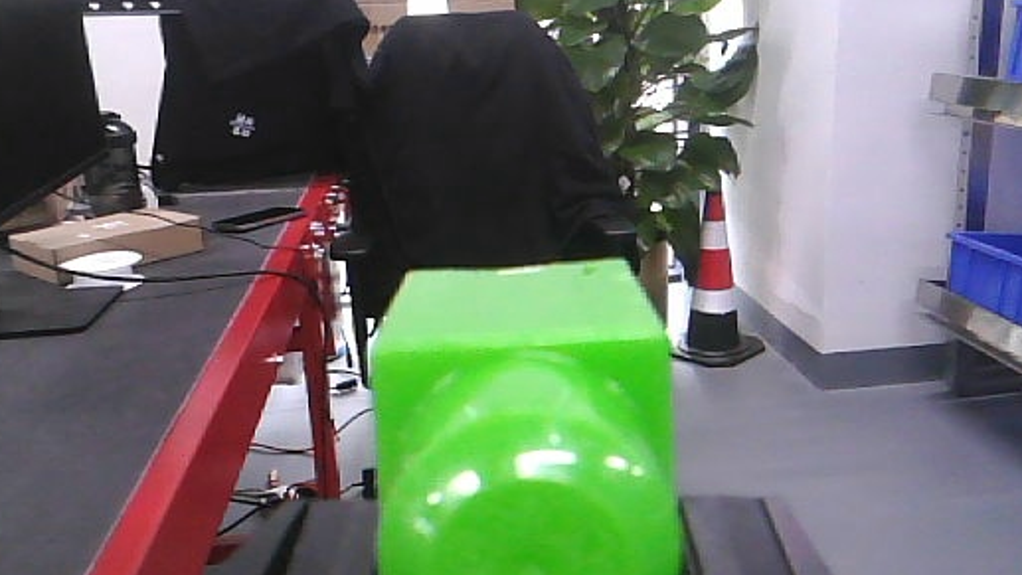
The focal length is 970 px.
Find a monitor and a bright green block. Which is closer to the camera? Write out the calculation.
Monitor: at (0, 89), depth: about 113.9 cm
Bright green block: at (528, 544), depth: about 8.5 cm
Depths: 8.5 < 113.9
Closer: bright green block
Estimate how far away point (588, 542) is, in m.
0.085
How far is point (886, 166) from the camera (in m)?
2.507
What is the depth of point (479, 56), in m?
2.133
